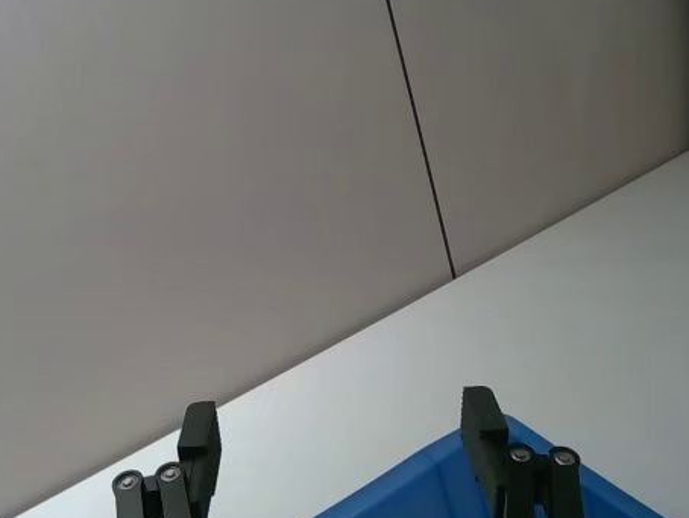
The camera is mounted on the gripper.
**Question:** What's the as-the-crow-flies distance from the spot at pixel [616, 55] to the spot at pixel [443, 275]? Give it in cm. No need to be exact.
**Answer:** 35 cm

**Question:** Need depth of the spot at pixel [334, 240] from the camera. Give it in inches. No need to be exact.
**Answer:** 23 in

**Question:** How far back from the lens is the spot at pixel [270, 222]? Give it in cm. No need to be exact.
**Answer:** 55 cm

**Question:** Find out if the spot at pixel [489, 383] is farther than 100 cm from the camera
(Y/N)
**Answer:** N

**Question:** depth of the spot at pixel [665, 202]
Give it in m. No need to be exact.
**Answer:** 0.71 m

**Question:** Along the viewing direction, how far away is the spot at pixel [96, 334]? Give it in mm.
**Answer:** 496 mm

